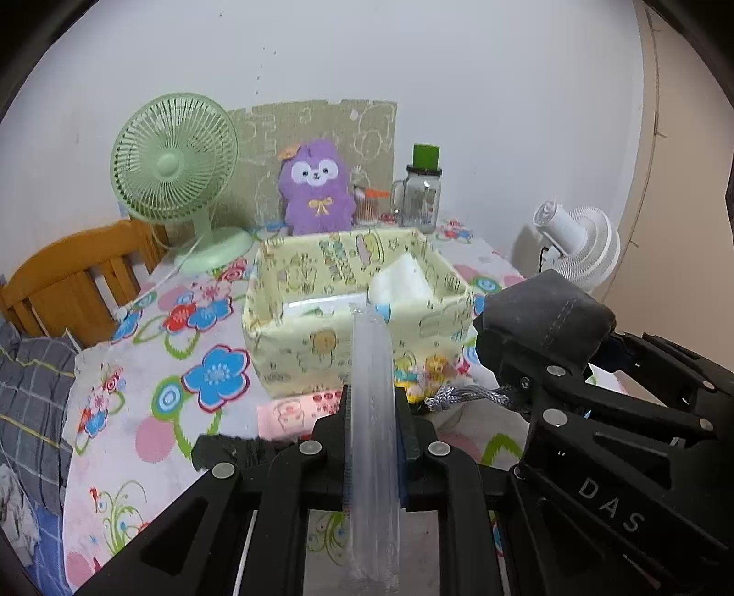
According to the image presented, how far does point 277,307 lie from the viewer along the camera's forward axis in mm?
326

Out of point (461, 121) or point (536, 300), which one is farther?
point (461, 121)

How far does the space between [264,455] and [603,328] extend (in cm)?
22.7

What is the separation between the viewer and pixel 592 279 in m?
0.582

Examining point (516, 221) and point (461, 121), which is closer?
point (461, 121)

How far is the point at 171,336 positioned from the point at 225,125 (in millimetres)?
314

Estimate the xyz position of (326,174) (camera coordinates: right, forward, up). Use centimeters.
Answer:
(-8.4, 48.4, 27.9)

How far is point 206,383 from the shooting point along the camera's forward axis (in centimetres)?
26.6

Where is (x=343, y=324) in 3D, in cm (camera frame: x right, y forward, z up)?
(-2.0, 20.8, -0.3)

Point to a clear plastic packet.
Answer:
(373, 390)

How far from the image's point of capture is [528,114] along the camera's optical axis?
0.537m

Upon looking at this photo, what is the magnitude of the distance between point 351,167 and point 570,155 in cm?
73.7

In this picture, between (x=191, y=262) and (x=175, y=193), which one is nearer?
(x=175, y=193)

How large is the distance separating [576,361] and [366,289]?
0.980 ft

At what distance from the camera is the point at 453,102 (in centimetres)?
50.3

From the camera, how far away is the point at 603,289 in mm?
956

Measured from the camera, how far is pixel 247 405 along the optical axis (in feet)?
0.825

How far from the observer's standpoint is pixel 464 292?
242 mm
